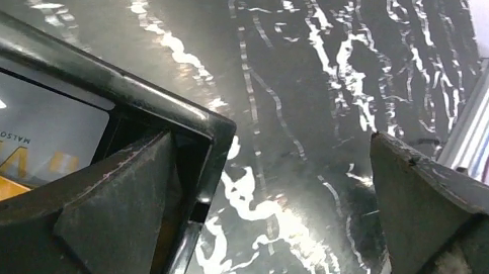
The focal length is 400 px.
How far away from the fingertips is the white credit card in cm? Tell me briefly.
About 9.4 cm.
